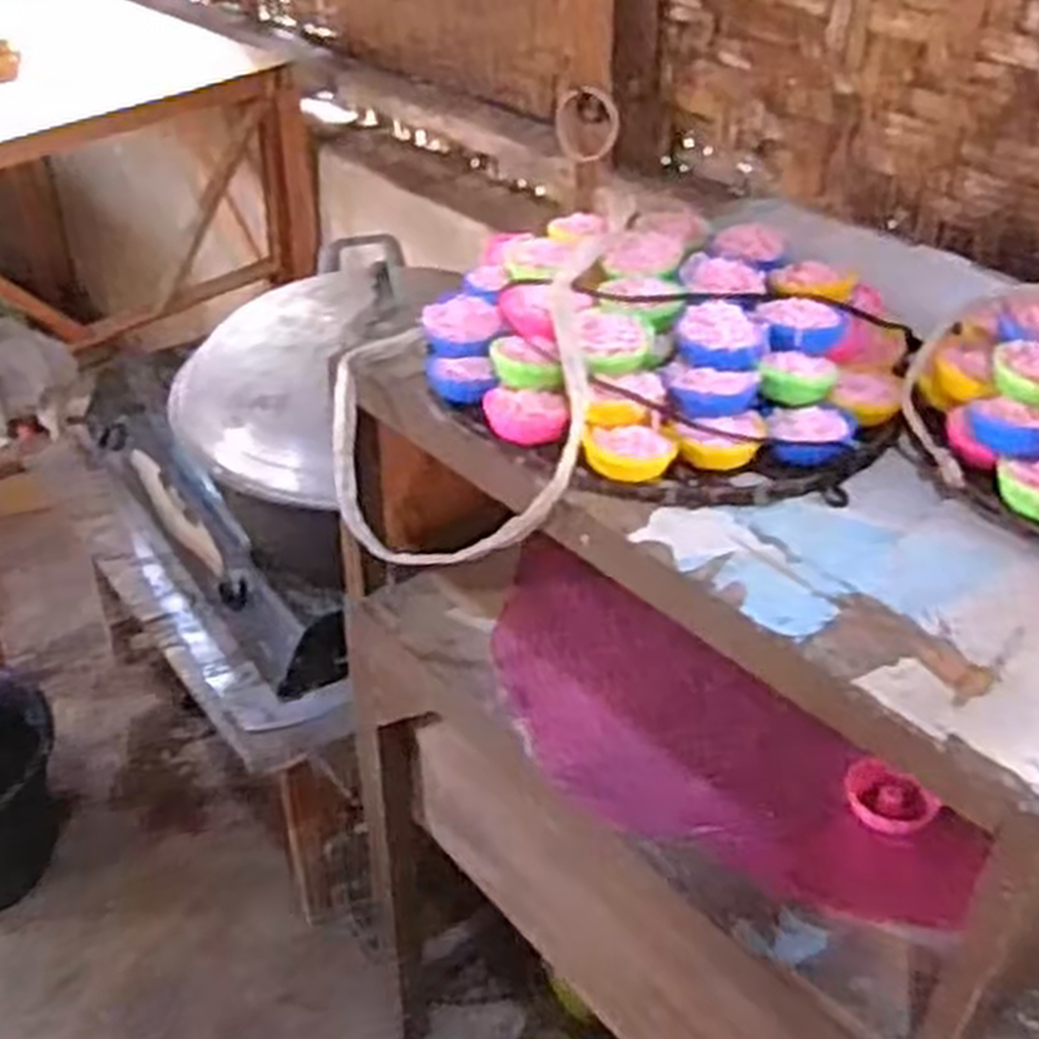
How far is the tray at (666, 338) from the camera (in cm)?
85.8
